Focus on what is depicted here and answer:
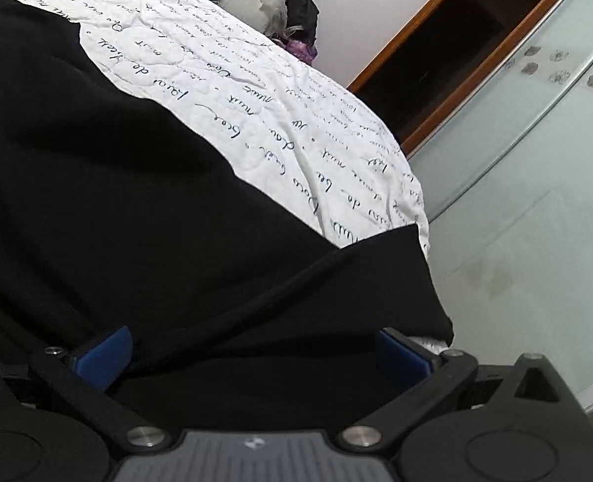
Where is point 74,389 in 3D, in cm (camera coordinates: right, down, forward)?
(-5.0, 3.4, 6.8)

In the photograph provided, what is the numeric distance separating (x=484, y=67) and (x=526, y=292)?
4.577 feet

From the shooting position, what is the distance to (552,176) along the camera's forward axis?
26.55 inches

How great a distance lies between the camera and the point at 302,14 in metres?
2.29

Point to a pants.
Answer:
[107, 185]

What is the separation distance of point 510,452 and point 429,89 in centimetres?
383.6

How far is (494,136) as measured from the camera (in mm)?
1039

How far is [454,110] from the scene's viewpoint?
160.1 cm

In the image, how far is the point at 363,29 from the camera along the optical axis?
2.48 m

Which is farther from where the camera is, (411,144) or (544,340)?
(411,144)

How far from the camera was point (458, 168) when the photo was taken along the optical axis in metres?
1.15

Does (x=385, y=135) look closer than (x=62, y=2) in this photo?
No

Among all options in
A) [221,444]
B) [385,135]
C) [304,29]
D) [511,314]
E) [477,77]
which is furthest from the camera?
[304,29]

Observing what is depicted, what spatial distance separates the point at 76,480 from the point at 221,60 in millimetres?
579

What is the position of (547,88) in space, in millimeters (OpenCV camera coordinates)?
(804, -475, 891)

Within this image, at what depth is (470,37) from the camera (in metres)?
2.46

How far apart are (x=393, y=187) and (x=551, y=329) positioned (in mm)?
343

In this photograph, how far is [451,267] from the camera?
0.82 metres
